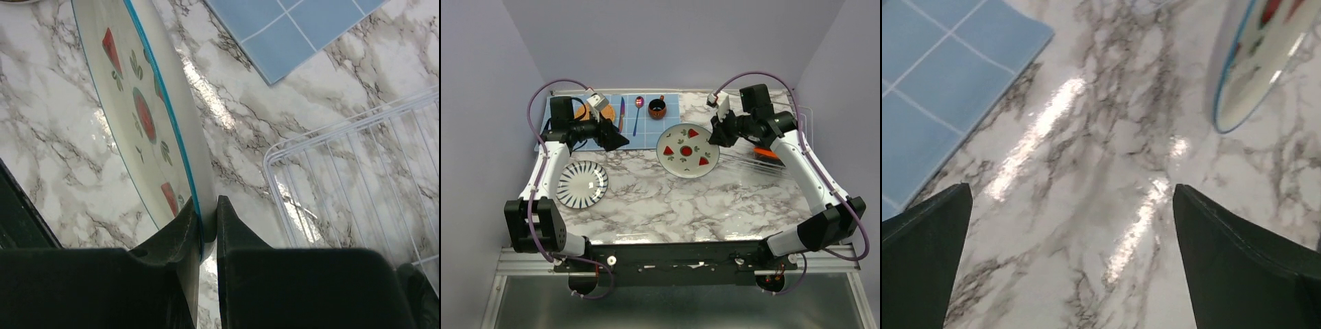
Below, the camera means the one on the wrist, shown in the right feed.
Operator: Check: the held plate at (1277, 8) lies to the left of the end effector? Reply YES or NO.
Robot: NO
Operator: What is the remaining forward travel for the fingers to reach the held plate at (1277, 8)? Round it. Write numbers in words.
Robot: eighteen centimetres
